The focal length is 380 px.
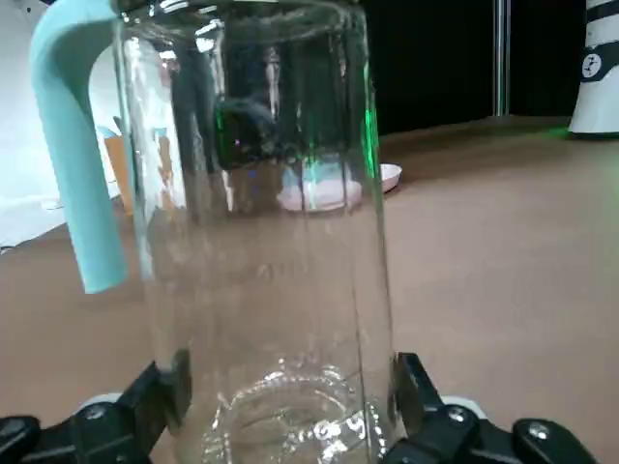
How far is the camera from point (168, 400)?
12.3 centimetres

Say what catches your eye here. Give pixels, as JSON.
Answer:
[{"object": "glass jar", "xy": [262, 243]}]

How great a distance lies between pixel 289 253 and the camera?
0.130m

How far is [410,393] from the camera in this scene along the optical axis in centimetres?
11.5

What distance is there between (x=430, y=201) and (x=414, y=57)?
933 mm

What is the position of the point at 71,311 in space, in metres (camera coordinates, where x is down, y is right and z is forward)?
(0.062, -0.199, 0.308)

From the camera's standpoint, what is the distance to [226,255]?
0.126 metres

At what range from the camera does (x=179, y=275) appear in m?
0.127

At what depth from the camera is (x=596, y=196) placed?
37.3 centimetres

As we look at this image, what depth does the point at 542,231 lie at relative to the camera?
314 mm

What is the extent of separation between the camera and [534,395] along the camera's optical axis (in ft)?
0.512

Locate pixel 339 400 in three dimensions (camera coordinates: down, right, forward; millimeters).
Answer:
(61, 11, 140)

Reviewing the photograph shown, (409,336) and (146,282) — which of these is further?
(409,336)

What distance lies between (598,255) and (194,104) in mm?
282

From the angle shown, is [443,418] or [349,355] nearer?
[443,418]

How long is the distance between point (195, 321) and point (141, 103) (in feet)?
0.241

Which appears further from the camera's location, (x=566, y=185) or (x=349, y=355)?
(x=566, y=185)

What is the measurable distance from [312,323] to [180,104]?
8.6 cm
